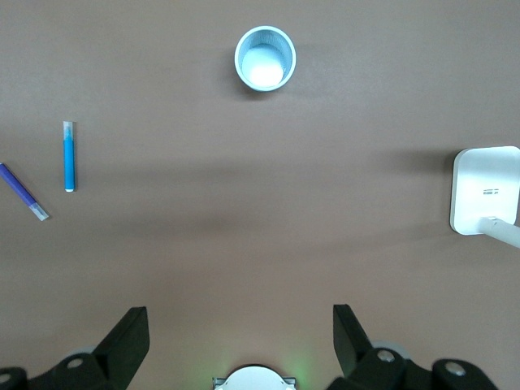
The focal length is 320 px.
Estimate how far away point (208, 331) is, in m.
0.679
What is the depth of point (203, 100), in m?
0.563
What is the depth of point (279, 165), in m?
0.592
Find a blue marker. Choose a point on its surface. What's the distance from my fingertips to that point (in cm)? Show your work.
Where the fingertips would meet: at (241, 310), depth ≈ 16.4 cm
Blue marker: at (67, 125), depth ≈ 56.8 cm
Ahead = object depth − fingertip depth = 56.8 − 16.4 = 40.4 cm
Right of the fingertips ≈ -34.3 cm
Down from the fingertips ≈ -18.9 cm
Straight-line distance = √(ahead² + right² + down²) = √(40.4² + (-34.3)² + (-18.9)²) = 56.3 cm
